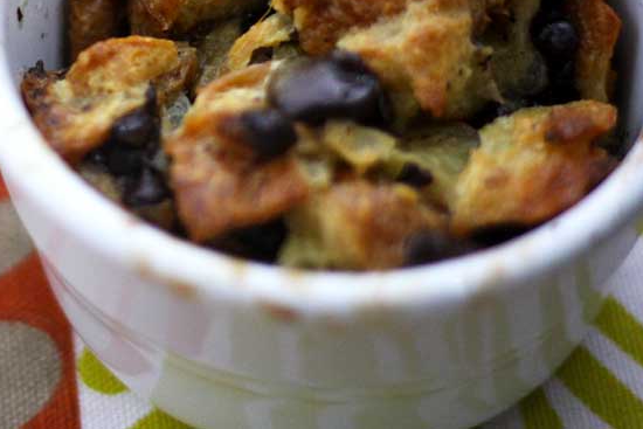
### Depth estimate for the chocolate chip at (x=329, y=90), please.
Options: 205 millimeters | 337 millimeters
205 millimeters

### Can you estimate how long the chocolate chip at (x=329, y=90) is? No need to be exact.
13 millimeters

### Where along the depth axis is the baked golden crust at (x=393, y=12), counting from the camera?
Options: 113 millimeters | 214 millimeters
214 millimeters

